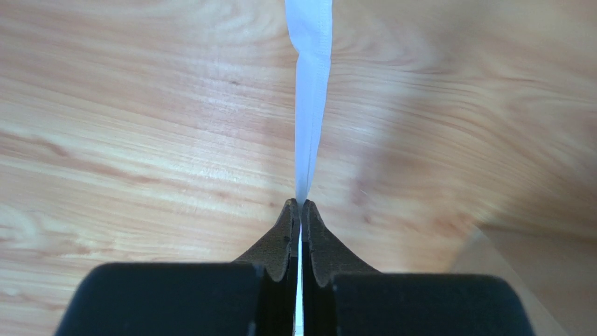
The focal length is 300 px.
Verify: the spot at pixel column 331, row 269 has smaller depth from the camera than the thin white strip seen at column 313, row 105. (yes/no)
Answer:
yes
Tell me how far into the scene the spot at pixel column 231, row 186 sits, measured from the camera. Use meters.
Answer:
It's about 0.223 meters away.
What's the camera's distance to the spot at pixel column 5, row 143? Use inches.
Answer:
The spot at pixel column 5, row 143 sits about 7.8 inches away.
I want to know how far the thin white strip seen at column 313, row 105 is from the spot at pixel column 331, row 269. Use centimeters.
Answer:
The distance is about 13.9 centimeters.
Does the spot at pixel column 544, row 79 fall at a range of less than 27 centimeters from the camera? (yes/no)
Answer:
yes
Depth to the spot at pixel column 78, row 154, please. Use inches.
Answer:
About 8.1 inches.
